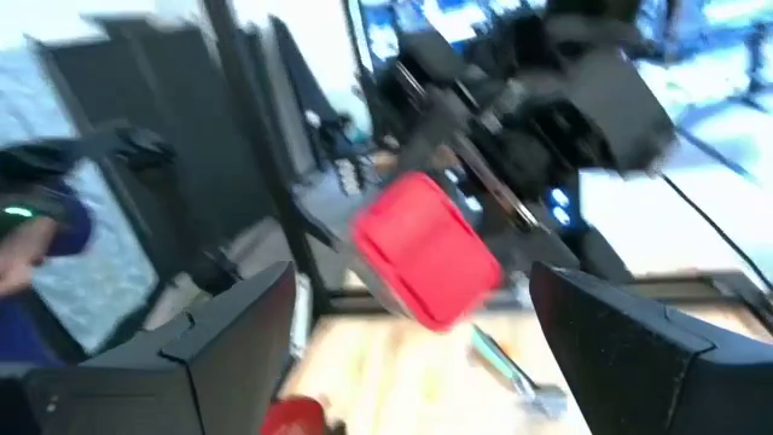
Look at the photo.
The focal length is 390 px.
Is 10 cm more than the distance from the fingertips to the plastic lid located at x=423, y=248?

yes

